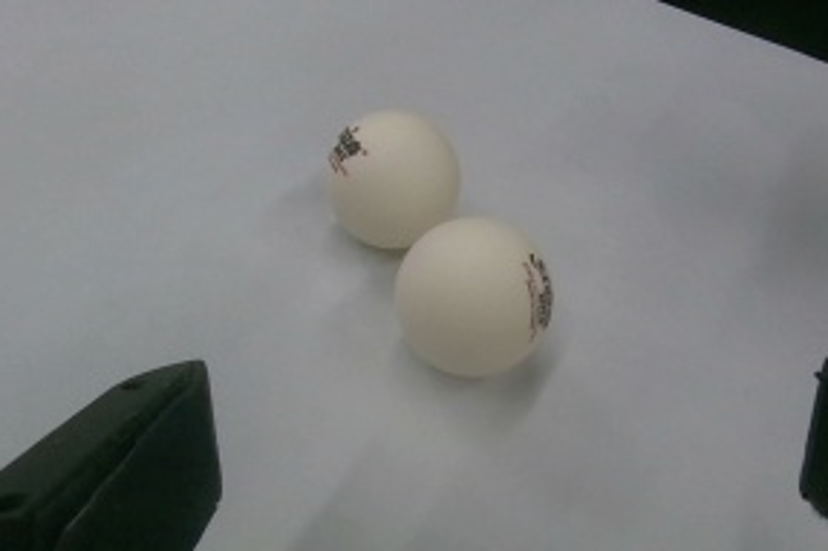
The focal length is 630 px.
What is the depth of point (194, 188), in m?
0.201
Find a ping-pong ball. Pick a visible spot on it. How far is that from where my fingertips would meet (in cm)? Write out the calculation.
Where the fingertips would meet: pixel (501, 385), depth ≈ 11.4 cm
Ping-pong ball: pixel (393, 183), depth ≈ 17.1 cm
Ahead = object depth - fingertip depth = 17.1 - 11.4 = 5.7 cm
Right of the fingertips ≈ -2.4 cm
Down from the fingertips ≈ -5.1 cm
Straight-line distance = sqrt(ahead^2 + right^2 + down^2) = sqrt(5.7^2 + (-2.4)^2 + (-5.1)^2) = 8.0 cm
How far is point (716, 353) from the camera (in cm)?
19.2
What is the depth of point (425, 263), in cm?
14.7
